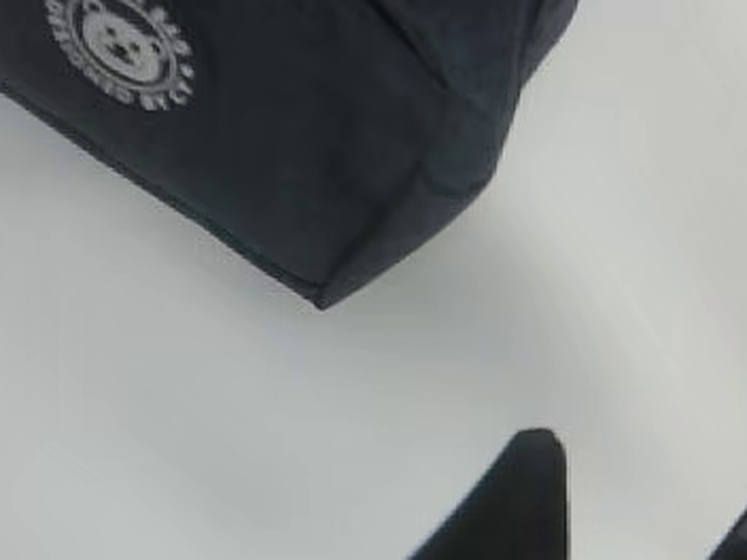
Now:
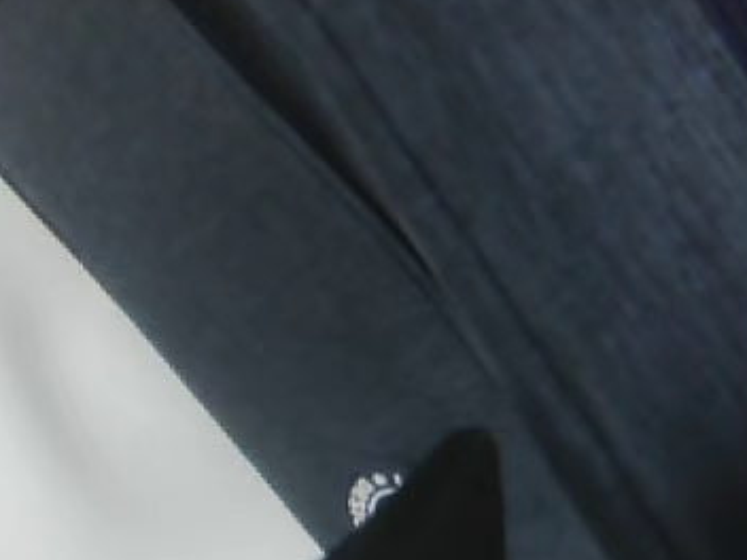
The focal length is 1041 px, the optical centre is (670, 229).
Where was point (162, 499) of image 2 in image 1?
[1, 191]
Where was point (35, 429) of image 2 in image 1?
out of view
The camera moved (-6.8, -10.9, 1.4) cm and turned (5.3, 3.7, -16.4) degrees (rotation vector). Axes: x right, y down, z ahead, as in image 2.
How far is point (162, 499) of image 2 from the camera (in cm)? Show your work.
Same point in image 1: (1, 191)
Lens distortion: too large to triangulate
Depth by eye ≈ 27.0 cm
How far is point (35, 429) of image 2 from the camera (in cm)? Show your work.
Same point in image 1: out of view, so can't triangulate
Depth by eye ≈ 26.0 cm
